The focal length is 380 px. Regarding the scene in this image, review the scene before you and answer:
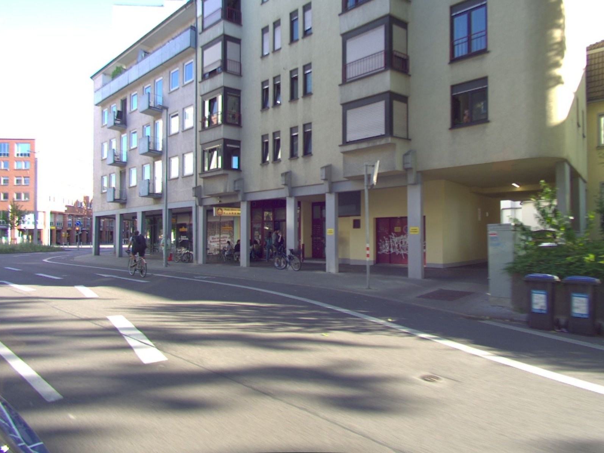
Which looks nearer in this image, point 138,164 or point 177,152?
point 177,152

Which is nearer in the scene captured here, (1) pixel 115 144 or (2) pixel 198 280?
(2) pixel 198 280

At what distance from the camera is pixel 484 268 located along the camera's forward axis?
16.0 meters

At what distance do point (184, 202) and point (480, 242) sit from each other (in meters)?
16.9

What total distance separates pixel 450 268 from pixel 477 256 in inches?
137

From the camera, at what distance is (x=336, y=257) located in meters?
15.6

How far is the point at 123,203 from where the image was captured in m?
28.8

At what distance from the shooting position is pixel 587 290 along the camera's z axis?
19.7 feet

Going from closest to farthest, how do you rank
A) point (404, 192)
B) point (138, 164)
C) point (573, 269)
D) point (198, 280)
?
point (573, 269), point (198, 280), point (404, 192), point (138, 164)

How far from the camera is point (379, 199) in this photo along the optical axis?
55.7 ft

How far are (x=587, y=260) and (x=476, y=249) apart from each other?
36.6ft

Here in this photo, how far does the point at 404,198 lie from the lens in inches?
636

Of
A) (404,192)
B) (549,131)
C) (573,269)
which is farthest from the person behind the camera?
(404,192)

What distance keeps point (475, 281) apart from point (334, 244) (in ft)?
17.9

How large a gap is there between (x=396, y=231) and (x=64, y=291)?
41.3 feet

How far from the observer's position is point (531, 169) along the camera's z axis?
12582 millimetres

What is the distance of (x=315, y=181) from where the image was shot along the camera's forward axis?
639 inches

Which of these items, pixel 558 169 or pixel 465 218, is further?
pixel 465 218

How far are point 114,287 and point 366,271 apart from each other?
9687 millimetres

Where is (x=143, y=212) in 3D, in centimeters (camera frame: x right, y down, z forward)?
(-1140, -98, 2710)

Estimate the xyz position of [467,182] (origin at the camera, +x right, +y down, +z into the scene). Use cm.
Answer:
(681, -176, 1546)

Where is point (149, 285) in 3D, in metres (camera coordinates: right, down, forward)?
(-5.09, 1.94, 12.60)

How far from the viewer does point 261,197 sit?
18.6m
